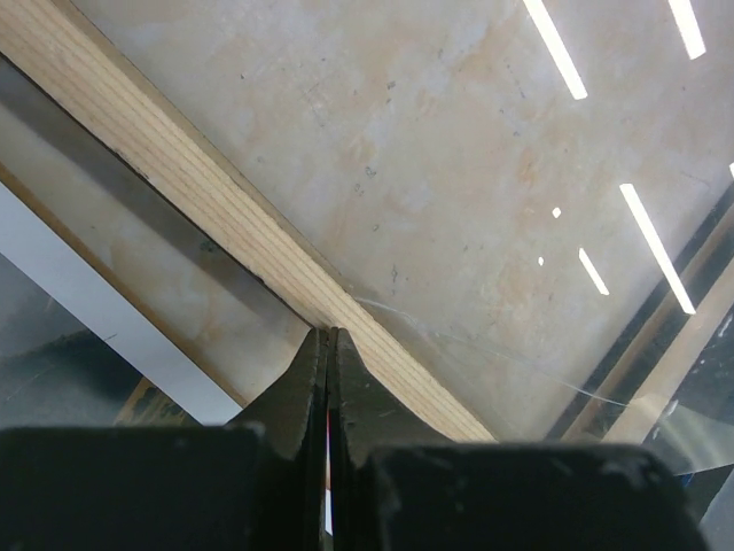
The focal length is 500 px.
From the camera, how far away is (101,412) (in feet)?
0.44

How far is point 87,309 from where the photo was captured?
0.12m

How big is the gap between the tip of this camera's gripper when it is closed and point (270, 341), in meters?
0.02

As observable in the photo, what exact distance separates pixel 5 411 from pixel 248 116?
103 millimetres

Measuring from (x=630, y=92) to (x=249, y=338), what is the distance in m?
0.20

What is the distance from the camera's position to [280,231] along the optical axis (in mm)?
134

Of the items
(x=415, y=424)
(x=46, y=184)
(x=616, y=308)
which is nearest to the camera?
(x=415, y=424)

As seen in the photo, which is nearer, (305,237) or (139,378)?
(139,378)

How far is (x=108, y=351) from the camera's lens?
13.1 centimetres

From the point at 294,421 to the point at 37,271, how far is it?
8.3 cm

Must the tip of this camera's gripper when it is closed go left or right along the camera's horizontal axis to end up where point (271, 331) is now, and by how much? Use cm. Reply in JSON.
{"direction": "left", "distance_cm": 2.0}

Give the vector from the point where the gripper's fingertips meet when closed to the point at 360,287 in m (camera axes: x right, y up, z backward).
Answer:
(0.009, 0.015, -0.027)

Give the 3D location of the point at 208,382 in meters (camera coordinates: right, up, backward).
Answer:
(-0.049, -0.033, -0.148)

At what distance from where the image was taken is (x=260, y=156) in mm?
145

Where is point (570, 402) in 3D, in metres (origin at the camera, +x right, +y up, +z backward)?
(0.104, -0.065, -0.262)

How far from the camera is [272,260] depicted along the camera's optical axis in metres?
0.13

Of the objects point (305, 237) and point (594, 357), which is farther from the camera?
point (594, 357)

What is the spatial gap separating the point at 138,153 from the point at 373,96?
0.255 feet

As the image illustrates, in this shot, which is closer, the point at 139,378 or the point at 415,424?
the point at 415,424

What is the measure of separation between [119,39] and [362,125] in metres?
0.07

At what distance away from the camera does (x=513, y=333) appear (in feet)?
0.74

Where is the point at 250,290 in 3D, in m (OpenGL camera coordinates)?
(-0.037, -0.005, -0.154)

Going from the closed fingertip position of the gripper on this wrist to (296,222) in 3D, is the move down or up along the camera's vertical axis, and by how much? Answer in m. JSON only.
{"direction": "up", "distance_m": 0.036}

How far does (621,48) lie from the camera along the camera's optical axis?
215mm

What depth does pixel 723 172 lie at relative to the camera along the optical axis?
0.28 meters

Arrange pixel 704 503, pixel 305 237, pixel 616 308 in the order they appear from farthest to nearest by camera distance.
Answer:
pixel 704 503 > pixel 616 308 > pixel 305 237
